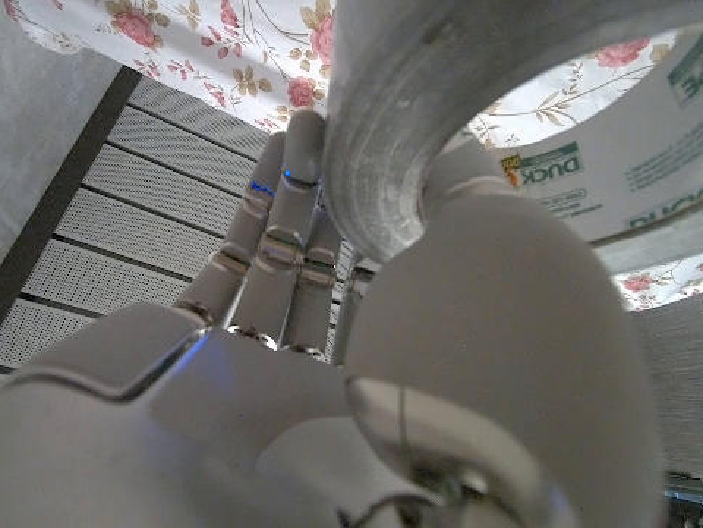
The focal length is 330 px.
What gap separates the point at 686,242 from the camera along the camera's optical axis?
0.359ft

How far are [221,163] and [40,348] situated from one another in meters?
0.88

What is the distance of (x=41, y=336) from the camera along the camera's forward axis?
2.911 ft

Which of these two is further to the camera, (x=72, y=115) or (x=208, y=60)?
(x=72, y=115)

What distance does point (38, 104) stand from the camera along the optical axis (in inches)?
34.23

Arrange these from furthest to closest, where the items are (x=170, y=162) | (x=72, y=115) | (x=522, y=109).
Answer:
(x=170, y=162) → (x=72, y=115) → (x=522, y=109)

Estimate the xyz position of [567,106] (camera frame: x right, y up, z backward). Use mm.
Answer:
(323, 219, -538)

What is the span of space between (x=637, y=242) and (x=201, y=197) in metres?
1.37

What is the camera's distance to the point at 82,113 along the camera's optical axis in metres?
1.10

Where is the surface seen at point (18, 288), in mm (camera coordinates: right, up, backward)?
(-1024, -68, -897)

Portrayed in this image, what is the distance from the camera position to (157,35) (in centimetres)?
52.7

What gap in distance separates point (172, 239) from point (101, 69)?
0.64 meters

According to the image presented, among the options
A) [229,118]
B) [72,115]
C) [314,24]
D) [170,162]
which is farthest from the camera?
[229,118]

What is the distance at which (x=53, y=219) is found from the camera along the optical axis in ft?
3.28

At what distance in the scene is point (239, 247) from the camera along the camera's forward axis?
0.383ft

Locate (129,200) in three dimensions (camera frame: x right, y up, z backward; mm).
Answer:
(-824, 218, -1134)

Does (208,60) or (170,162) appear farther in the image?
(170,162)

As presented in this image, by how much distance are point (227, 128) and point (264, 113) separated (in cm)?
94.7

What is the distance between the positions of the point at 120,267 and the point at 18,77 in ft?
1.77

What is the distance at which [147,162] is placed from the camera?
121.4 cm

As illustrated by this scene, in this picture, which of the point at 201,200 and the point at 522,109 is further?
the point at 201,200

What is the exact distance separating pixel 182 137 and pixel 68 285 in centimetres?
69.1

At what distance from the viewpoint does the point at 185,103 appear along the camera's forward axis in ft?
4.52
